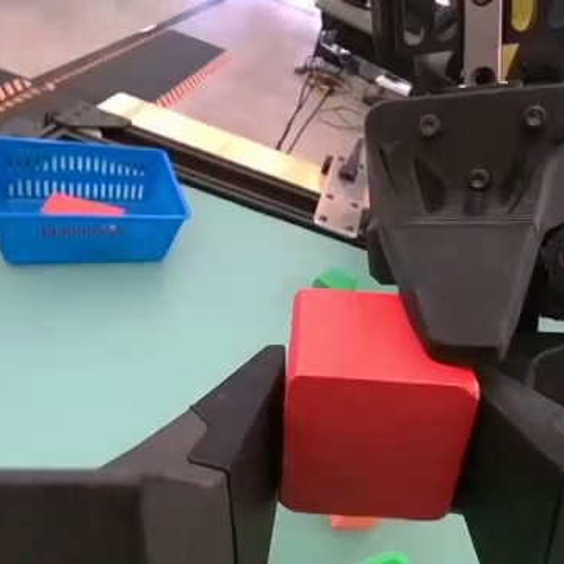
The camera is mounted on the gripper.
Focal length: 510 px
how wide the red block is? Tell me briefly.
Around 3.1 centimeters, I'd say.
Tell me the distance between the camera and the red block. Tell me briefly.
The red block sits about 8.1 centimeters away.
